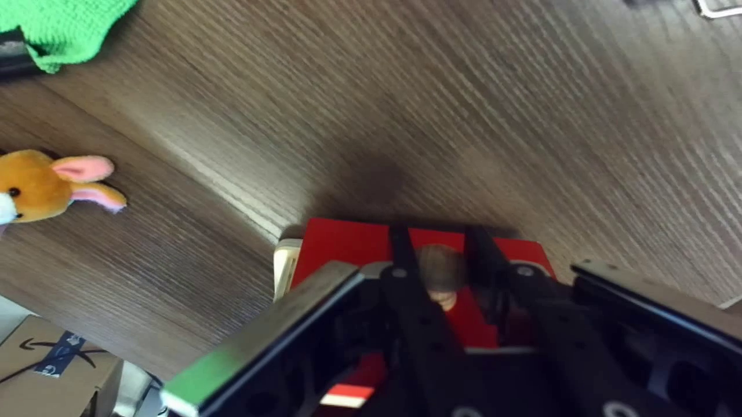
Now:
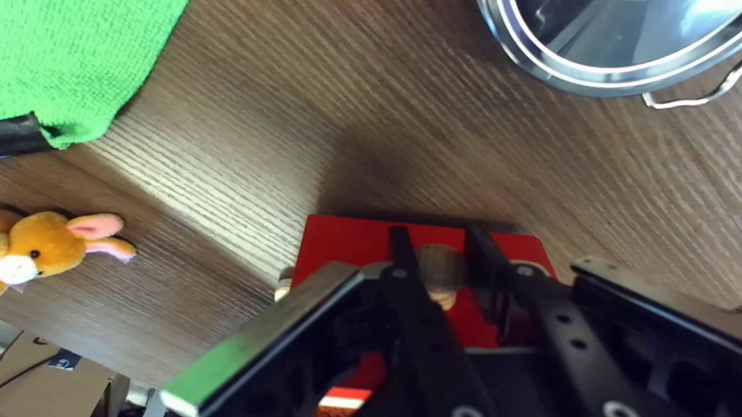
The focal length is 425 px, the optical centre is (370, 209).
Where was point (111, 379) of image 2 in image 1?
[98, 387]
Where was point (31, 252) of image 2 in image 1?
[10, 190]
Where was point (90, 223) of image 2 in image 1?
[78, 165]
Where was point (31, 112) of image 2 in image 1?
[17, 27]
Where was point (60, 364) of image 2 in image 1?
[46, 370]
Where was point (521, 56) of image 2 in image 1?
out of view
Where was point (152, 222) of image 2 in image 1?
[145, 168]
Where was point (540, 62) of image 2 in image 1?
out of view
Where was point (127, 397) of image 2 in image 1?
[115, 408]
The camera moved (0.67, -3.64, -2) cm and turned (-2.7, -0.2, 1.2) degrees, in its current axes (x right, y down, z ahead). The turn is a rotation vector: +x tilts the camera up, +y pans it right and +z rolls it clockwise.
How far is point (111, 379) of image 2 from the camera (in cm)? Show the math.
In image 1: (98, 387)
Lens distortion: small
With the camera's turn undone = (98, 387) rotated by (2.7, 0.2, -1.2) degrees = (109, 369)
Parallax in y = 369 − 379 = -10 px
Pixels from centre = 369 − 209 = 160 px
Depth = (focal length × move down − pixels from centre × move ahead) / parallax = (425 × (-3.64) − 160 × (-2)) / (-10) = (-1547 − (-320)) / (-10) = -1227 / (-10) = 122.7 cm
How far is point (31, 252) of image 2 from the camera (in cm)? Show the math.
In image 1: (10, 190)
Lens distortion: small
With the camera's turn undone = (10, 190) rotated by (2.7, 0.2, -1.2) degrees = (11, 178)
Parallax in y = 178 − 252 = -74 px
Pixels from centre = 178 − 209 = -31 px
Depth = (focal length × move down − pixels from centre × move ahead) / parallax = (425 × (-3.64) − (-31) × (-2)) / (-74) = (-1547 − 62) / (-74) = -1609 / (-74) = 21.7 cm
